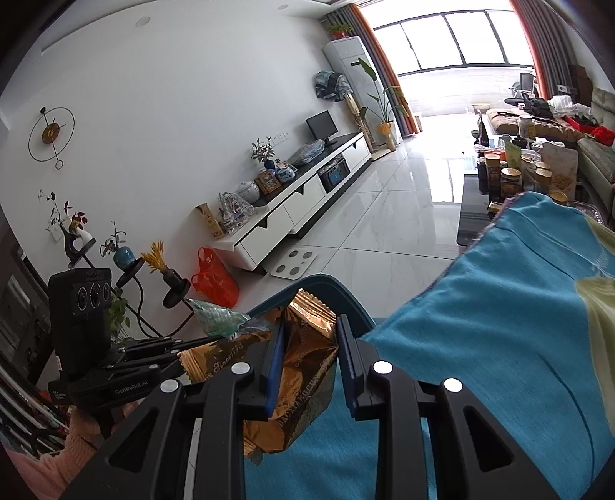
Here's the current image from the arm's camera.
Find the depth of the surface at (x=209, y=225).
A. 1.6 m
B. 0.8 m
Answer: A
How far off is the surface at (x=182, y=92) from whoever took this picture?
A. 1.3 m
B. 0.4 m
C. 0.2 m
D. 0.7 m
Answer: A
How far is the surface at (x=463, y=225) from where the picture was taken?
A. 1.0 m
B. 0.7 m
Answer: B
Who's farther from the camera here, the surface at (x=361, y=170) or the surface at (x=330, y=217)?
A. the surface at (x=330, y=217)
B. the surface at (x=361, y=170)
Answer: B
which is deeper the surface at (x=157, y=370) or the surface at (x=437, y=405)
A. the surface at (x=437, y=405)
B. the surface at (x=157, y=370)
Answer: B
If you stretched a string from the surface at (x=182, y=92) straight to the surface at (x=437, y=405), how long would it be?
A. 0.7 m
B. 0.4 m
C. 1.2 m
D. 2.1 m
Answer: D
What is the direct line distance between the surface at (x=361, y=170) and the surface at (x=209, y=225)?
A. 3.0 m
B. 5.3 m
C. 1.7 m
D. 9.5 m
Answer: C
